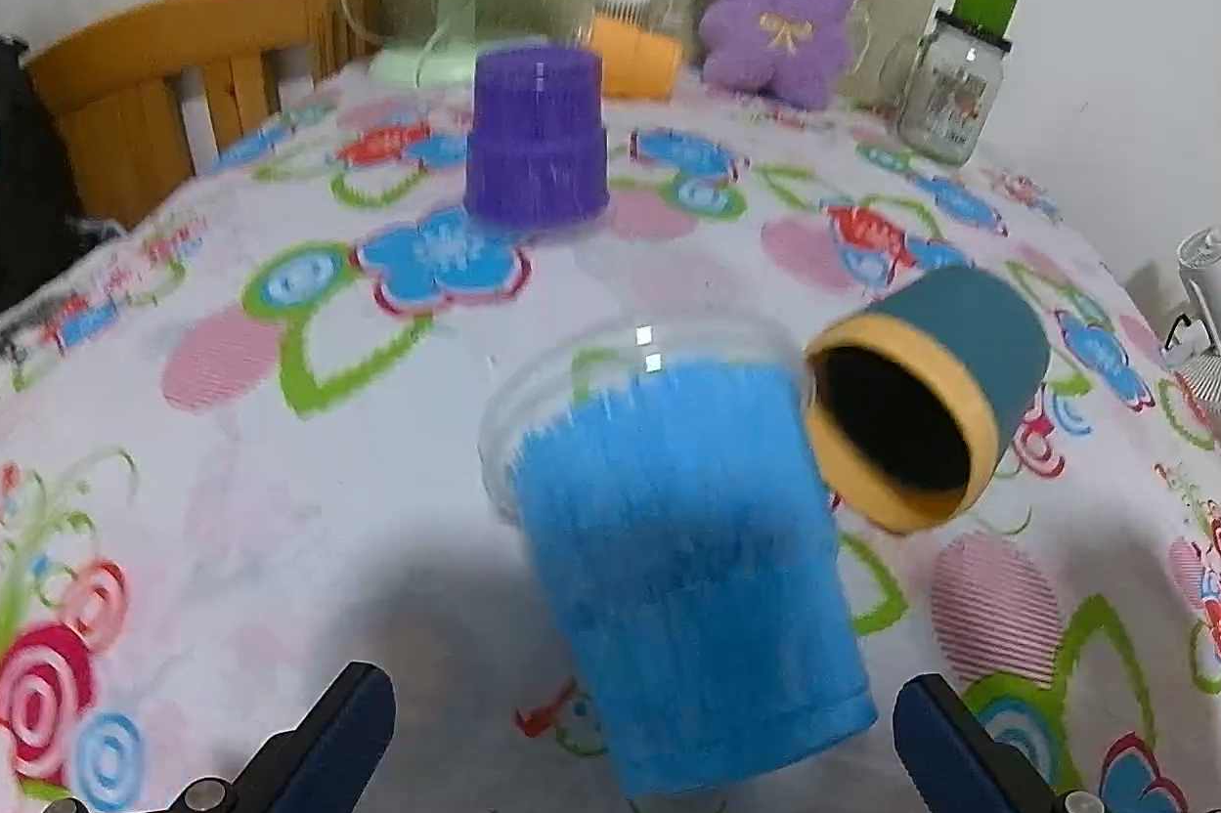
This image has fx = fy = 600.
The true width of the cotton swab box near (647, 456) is 5.6cm.
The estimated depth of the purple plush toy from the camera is 39.3cm.
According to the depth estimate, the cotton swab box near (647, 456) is 10.6cm from the camera.
